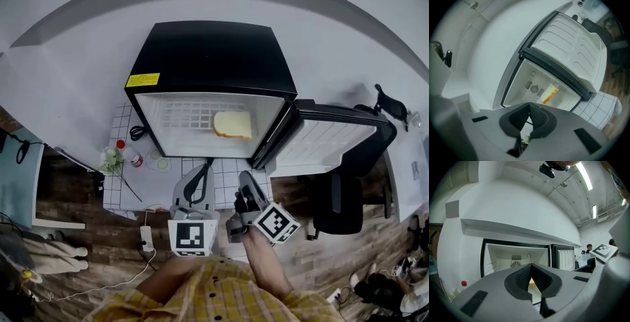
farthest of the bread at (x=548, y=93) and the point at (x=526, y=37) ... point at (x=526, y=37)
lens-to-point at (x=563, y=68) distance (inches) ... 5.9
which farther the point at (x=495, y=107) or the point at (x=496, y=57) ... point at (x=495, y=107)
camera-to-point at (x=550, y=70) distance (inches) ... 7.0
